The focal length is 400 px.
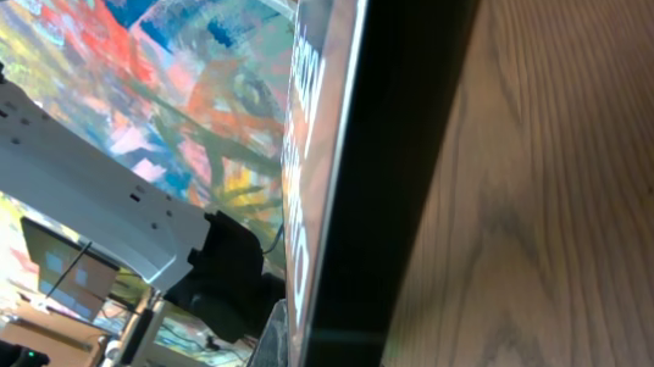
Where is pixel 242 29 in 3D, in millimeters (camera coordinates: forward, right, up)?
(824, -180, 324)

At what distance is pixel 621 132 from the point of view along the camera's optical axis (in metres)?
0.250

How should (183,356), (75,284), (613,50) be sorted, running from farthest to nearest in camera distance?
(75,284) > (183,356) > (613,50)

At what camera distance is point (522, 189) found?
0.964 ft

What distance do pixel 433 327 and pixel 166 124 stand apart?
39.41 inches

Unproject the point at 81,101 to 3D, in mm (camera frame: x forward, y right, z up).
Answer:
(1096, -714, 238)

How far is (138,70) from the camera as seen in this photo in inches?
37.93

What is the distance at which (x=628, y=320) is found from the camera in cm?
19.8

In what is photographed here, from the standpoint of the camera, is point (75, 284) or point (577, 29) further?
point (75, 284)

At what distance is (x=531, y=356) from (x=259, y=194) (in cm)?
109.2

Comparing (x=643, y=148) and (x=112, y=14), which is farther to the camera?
(x=112, y=14)

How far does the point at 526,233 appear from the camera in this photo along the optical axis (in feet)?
0.893

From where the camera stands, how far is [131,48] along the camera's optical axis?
0.918m

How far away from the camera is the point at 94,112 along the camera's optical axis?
112.1cm

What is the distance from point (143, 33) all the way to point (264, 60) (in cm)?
29.1

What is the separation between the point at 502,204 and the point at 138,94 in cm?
100.1

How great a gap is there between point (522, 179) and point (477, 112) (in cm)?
11.0

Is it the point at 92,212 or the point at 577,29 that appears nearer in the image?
the point at 92,212

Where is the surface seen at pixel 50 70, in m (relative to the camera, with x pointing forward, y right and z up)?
(1.023, -0.755, 0.311)

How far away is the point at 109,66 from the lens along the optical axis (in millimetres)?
975

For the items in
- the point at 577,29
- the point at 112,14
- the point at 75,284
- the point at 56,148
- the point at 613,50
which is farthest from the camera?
the point at 75,284

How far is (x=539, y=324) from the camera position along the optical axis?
0.232m

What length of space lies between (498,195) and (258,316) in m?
0.224
